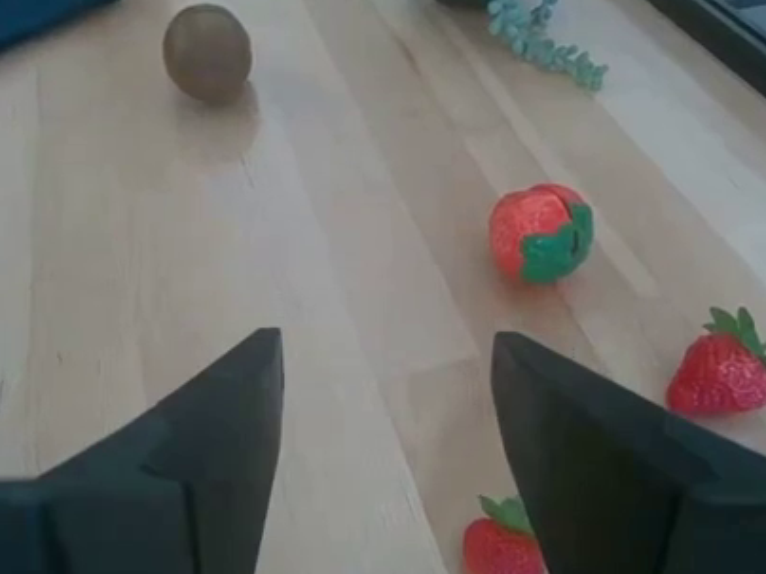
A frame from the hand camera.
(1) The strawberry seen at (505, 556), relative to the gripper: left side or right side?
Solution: right
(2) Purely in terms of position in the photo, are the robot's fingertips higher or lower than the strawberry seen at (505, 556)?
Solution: higher
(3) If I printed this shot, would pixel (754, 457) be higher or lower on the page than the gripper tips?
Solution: lower
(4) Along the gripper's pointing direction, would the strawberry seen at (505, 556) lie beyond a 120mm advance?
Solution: no
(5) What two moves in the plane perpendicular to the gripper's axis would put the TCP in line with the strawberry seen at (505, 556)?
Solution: right: 46mm / down: 98mm
